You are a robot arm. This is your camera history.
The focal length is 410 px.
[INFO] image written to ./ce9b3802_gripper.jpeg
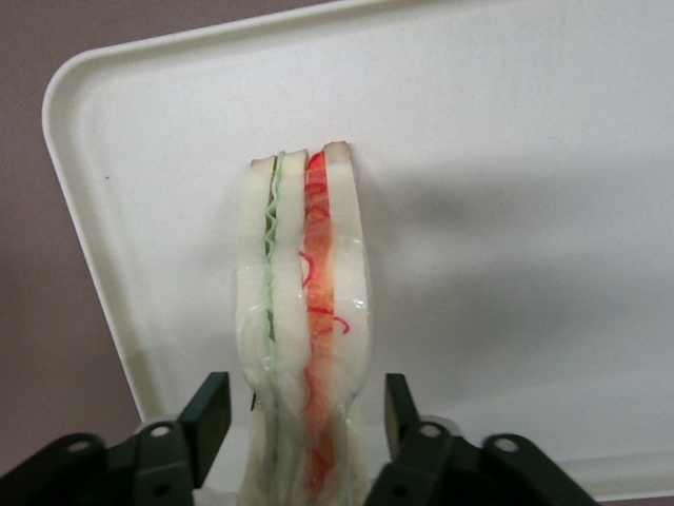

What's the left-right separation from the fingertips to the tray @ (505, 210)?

right 9.1 cm

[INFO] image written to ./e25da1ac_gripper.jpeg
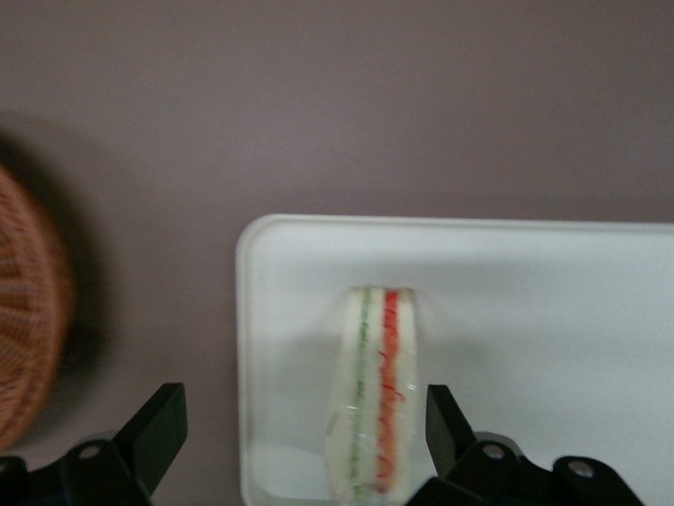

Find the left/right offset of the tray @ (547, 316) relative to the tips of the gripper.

right 17.7 cm

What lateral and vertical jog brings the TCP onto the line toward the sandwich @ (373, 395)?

right 3.6 cm / down 6.4 cm

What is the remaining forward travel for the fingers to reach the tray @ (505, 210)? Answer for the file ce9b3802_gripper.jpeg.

4.2 cm

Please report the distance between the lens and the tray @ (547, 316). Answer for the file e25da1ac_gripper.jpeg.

31.9 cm

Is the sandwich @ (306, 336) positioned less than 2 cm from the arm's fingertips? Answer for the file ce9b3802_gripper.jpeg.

no

